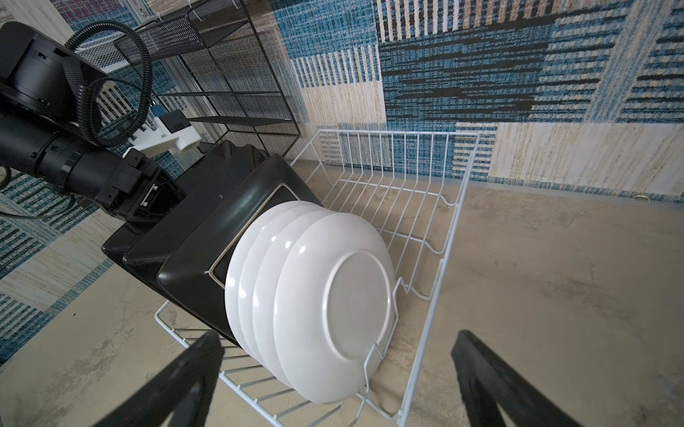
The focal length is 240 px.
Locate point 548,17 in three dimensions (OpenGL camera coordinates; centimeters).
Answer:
(27.9, 24.1, -31.8)

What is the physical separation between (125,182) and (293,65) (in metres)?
0.428

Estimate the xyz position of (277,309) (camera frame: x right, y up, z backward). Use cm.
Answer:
(-5.0, -7.6, -19.8)

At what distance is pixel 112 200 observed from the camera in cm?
25.0

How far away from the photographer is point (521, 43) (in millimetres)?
347

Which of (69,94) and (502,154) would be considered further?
(502,154)

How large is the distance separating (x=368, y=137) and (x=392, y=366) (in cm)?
44.2

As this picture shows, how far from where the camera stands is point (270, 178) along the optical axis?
0.272 m

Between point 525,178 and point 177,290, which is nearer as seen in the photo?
point 177,290

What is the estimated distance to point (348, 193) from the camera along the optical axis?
0.569m

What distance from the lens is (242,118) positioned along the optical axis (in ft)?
2.247

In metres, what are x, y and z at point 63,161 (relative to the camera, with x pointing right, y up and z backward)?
(-0.276, 0.046, -0.240)

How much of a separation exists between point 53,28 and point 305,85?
0.566 metres

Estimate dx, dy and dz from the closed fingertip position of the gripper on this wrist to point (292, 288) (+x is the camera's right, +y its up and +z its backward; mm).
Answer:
(-37, -10, -106)

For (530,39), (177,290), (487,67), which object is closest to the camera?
(177,290)

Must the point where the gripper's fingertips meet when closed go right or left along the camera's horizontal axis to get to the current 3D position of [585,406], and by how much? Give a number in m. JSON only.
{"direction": "right", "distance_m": 0.257}

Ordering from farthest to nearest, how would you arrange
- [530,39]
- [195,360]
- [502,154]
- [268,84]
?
[268,84], [502,154], [530,39], [195,360]

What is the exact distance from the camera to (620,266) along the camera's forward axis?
32.3 cm

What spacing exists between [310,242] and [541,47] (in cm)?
41.7

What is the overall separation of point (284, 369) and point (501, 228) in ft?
1.282

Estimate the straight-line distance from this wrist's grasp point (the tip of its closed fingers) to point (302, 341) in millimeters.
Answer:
121

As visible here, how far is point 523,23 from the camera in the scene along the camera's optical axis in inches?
13.10

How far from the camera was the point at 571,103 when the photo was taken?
36.4cm

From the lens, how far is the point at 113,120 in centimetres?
64.1

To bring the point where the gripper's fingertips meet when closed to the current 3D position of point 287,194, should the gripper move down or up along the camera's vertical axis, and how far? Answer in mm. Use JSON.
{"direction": "up", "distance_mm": 68}

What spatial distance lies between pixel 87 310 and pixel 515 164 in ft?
3.123

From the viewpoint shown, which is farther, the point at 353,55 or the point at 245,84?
the point at 245,84
